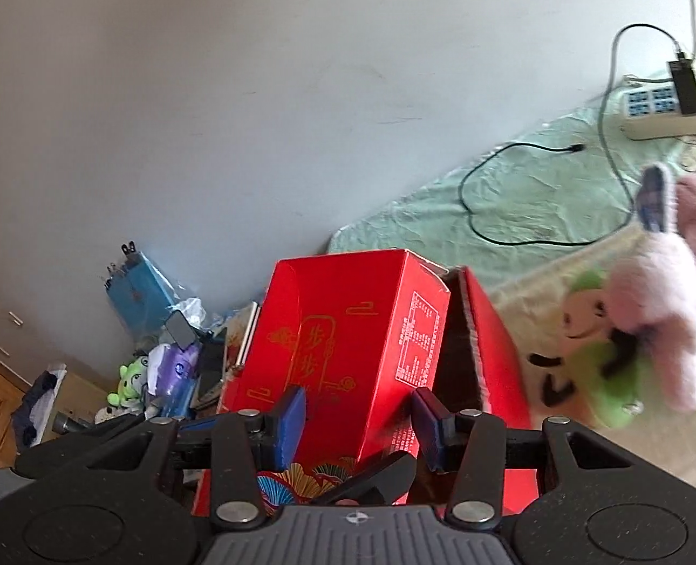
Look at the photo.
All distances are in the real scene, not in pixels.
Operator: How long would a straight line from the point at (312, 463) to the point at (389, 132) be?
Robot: It's about 63cm.
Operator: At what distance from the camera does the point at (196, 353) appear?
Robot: Around 91cm.
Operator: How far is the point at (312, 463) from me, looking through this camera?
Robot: About 14cm.
